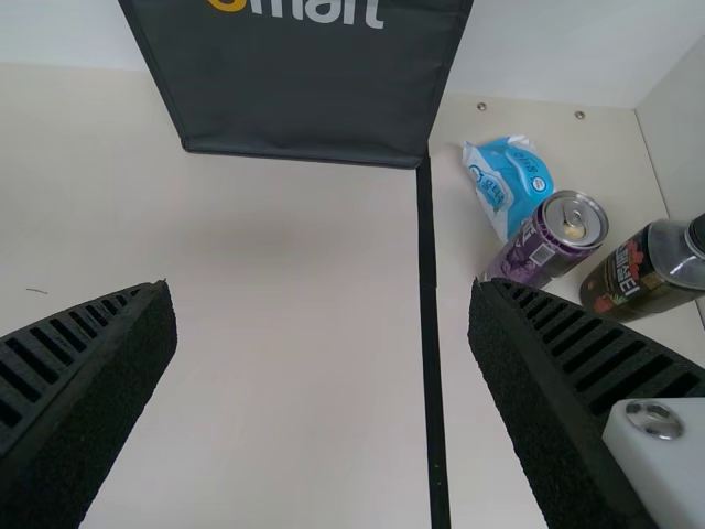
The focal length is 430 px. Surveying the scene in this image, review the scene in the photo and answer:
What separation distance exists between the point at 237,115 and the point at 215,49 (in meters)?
0.08

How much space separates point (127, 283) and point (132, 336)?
1.321 ft

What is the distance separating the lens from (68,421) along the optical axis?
68mm

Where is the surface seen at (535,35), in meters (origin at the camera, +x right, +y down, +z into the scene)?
(0.220, -0.275, 0.517)

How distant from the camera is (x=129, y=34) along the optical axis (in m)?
0.52

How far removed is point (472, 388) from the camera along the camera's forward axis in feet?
1.40

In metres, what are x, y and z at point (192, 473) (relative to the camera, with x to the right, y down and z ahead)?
(-0.142, 0.184, 0.377)

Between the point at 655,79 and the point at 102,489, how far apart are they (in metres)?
0.78

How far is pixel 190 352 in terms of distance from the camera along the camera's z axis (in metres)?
0.42

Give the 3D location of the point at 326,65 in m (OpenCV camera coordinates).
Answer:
(-0.025, -0.187, 0.406)

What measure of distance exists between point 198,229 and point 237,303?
0.324ft

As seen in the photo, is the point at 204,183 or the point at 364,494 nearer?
the point at 364,494

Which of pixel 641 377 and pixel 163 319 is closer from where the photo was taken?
pixel 641 377

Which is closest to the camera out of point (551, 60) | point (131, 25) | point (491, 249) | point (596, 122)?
point (131, 25)

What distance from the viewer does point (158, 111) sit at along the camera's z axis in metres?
0.54

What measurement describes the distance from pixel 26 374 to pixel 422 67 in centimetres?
40.7

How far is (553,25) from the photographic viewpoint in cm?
50.4

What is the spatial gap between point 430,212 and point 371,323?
0.506ft

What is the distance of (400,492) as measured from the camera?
38.3 centimetres

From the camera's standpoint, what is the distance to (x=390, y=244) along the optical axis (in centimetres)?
48.7

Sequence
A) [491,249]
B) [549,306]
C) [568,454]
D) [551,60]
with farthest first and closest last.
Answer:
1. [551,60]
2. [491,249]
3. [549,306]
4. [568,454]

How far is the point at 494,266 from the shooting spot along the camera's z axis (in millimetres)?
434

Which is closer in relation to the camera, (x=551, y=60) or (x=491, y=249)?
(x=491, y=249)
